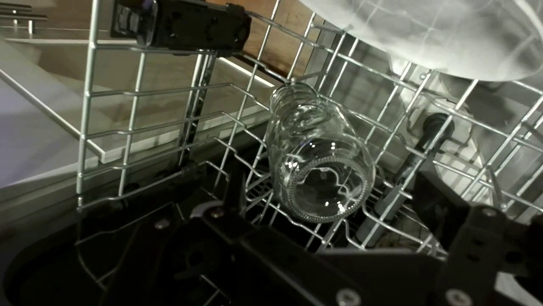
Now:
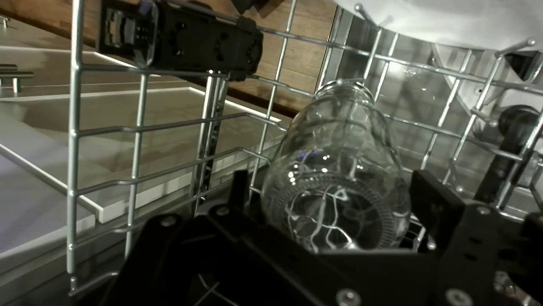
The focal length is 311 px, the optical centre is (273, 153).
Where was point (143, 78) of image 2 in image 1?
[143, 55]
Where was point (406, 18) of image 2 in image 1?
[363, 29]
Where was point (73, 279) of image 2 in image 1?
[80, 197]
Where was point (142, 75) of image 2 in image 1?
[142, 53]
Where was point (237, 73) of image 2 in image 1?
[224, 51]
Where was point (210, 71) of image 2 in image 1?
[200, 50]
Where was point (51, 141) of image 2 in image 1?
[63, 87]
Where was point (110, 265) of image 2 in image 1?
[108, 196]
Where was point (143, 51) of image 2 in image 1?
[144, 36]
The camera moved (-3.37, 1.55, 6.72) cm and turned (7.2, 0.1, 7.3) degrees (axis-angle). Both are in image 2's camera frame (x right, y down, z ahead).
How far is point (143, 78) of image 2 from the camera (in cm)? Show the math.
Match in image 1: (143, 55)
Lens distortion: small
With the camera's turn undone = (143, 55) rotated by (-7.2, -0.1, -7.3) degrees = (137, 113)
Shift in y = 113 − 78 = 35 px
Pixels from centre = 113 − 153 = -40 px
Depth = (focal length × move down − pixels from centre × move ahead) ÷ shift = (311 × 1.55 − (-40) × 6.72) ÷ 35 = (482.05 − (-268.8)) ÷ 35 = 750.85 ÷ 35 = 21.5 cm
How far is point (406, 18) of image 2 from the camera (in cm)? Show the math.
Match in image 1: (363, 29)
Lens distortion: small
With the camera's turn undone = (363, 29) rotated by (-7.2, -0.1, -7.3) degrees = (345, 63)
Shift in x = 345 − 406 = -61 px
Pixels from centre = 345 − 273 = 72 px
Depth = (focal length × move right − pixels from centre × move ahead) ÷ shift = (311 × (-3.37) − 72 × 6.72) ÷ (-61) = (-1048.07 − 483.84) ÷ (-61) = -1531.91 ÷ (-61) = 25.1 cm
